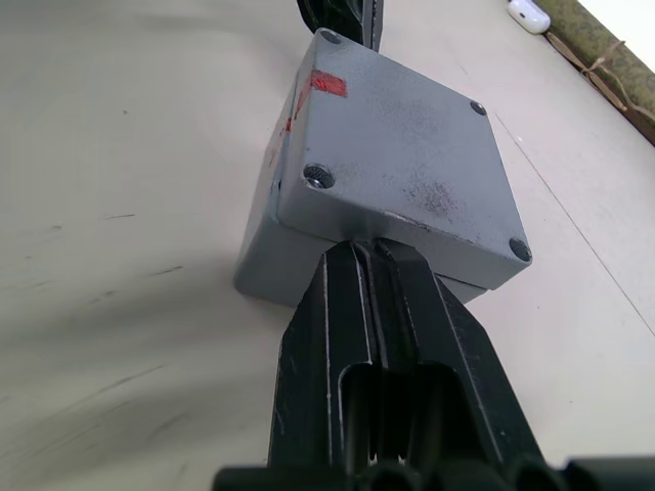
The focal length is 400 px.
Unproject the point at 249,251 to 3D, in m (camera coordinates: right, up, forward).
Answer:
(-0.022, -0.002, 0.107)

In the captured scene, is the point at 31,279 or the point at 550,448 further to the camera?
the point at 550,448

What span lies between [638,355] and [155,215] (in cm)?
22.5

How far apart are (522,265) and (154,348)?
9.7 centimetres

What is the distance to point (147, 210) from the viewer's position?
0.119m

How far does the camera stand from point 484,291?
116mm

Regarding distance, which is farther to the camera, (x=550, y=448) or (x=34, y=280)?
(x=550, y=448)

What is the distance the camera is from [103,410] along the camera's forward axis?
0.286ft

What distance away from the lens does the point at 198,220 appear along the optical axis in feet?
0.407

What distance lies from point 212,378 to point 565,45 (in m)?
0.581

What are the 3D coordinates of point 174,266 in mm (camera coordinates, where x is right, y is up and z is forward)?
(-44, -6, 113)

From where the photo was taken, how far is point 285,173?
0.324 feet

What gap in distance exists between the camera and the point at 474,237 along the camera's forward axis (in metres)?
0.102

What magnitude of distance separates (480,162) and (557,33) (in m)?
0.509

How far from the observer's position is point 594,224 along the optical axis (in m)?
0.255

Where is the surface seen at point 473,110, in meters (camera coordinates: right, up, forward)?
(0.052, 0.049, 0.145)

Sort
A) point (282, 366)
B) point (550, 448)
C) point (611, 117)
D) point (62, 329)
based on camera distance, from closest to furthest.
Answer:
point (282, 366) → point (62, 329) → point (550, 448) → point (611, 117)

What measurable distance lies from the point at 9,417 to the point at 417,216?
0.317 ft

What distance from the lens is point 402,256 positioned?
0.298 feet

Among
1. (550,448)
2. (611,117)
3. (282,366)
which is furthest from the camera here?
(611,117)

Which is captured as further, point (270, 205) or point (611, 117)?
point (611, 117)

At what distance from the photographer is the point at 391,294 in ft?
0.263

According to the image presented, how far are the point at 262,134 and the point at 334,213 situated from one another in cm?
8.1
